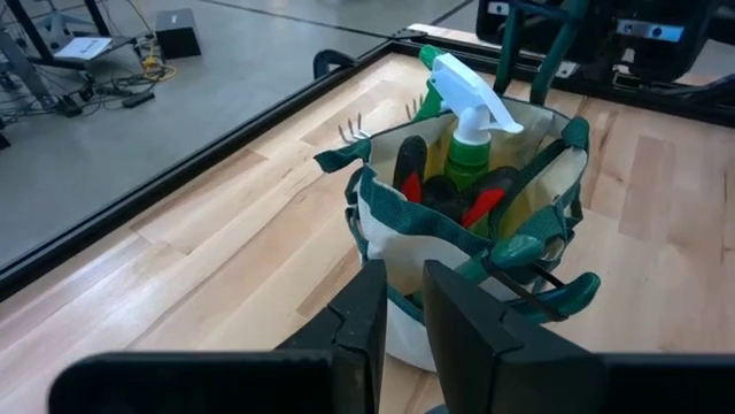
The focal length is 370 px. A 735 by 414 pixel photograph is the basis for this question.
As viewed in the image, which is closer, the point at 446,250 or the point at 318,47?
the point at 446,250

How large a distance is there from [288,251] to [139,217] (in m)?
0.179

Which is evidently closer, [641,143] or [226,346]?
[226,346]

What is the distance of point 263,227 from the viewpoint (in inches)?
15.31

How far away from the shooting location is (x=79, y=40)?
284.7 cm

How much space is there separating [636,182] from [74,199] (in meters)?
2.160

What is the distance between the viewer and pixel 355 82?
0.628 m

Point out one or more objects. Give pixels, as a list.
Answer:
- green spray bottle [466, 121]

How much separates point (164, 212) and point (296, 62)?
2661 millimetres

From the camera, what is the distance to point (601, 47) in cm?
28.6

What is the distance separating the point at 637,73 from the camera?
0.283 metres

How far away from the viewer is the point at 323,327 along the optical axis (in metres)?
0.066

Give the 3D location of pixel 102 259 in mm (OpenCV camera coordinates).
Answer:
(-263, 48, 362)

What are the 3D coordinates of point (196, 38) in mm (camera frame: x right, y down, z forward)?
(-1378, -1360, 2925)

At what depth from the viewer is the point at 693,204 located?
1.313ft

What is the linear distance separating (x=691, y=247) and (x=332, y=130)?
42.6cm

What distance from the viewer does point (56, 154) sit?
2.023 m

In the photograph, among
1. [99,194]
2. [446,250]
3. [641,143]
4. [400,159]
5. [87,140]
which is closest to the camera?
[446,250]
